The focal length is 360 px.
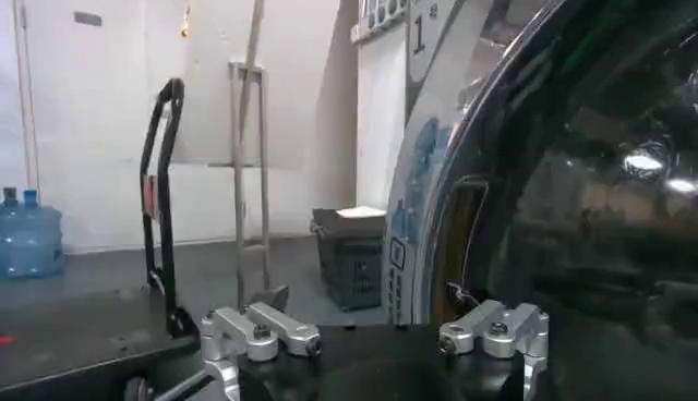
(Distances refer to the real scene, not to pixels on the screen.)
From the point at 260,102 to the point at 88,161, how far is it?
1995 mm

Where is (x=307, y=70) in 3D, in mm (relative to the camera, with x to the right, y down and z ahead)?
(-185, -545, 1431)

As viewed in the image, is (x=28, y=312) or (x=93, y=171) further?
(x=93, y=171)

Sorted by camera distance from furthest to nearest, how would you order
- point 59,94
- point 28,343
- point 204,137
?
point 59,94 > point 204,137 > point 28,343

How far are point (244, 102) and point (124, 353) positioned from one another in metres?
0.880

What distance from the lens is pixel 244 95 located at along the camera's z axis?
51.80 inches

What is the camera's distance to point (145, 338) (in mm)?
957

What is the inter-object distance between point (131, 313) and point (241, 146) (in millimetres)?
658

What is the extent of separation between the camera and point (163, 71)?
9.114ft

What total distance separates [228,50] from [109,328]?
94.2 centimetres

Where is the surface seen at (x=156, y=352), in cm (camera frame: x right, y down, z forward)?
(-49.3, 36.2, 89.6)

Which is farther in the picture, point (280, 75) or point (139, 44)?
point (139, 44)

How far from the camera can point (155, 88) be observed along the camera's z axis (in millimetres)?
2760

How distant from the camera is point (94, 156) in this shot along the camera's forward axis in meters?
2.608

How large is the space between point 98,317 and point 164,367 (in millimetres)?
306

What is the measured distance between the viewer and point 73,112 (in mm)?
2524

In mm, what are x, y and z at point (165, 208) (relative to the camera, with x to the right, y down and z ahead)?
(-471, 3, 900)

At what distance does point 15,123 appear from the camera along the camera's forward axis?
2.360 m

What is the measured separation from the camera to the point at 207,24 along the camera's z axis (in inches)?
45.96

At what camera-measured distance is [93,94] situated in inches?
101.35

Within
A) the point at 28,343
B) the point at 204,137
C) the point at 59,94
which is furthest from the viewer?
the point at 59,94

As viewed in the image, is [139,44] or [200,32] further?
[139,44]

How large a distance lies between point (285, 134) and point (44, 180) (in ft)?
6.948
